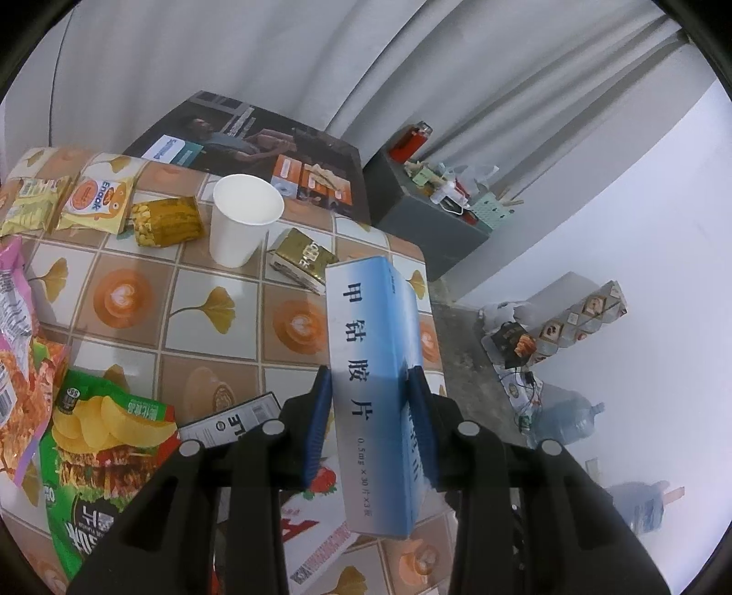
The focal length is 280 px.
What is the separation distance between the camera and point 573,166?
0.899 meters

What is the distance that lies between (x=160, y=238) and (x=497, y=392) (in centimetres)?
146.5

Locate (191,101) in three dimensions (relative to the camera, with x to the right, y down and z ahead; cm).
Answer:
(-43.8, -51.7, 45.5)

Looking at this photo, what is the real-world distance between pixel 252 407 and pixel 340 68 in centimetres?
85.6

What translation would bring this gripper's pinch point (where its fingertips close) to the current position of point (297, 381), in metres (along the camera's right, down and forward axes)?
(-0.068, 0.038, 0.134)

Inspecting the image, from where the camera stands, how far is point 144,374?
17.7 cm

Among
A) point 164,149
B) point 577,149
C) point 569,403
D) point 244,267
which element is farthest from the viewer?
point 569,403

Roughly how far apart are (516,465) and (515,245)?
131.0 cm

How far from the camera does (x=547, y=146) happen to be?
100.5 cm

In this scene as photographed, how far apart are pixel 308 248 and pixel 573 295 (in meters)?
1.686

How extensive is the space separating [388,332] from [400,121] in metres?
0.944

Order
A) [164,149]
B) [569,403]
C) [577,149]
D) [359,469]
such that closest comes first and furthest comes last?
[359,469] → [164,149] → [577,149] → [569,403]

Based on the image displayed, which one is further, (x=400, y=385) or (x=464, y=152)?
(x=464, y=152)

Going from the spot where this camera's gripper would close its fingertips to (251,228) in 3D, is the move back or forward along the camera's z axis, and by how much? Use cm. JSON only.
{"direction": "forward", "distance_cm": 9.9}

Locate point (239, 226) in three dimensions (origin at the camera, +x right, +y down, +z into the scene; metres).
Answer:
(-0.113, -0.072, 0.223)

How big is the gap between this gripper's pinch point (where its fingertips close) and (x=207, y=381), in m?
0.164

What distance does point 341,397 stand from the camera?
0.372ft

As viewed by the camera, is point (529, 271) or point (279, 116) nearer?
point (279, 116)

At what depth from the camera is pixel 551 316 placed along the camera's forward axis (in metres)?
1.458

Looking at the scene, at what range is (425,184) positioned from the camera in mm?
941

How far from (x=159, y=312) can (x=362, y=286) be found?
0.697 ft

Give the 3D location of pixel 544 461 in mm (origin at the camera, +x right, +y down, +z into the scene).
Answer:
(49, 42, 57)

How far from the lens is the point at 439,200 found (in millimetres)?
924

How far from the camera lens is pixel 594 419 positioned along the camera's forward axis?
1093 mm

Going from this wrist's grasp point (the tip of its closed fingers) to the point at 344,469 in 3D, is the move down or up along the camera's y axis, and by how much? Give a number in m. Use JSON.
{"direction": "down", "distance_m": 0.033}

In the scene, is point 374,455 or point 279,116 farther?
point 279,116

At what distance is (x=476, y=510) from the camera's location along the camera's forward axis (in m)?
0.045
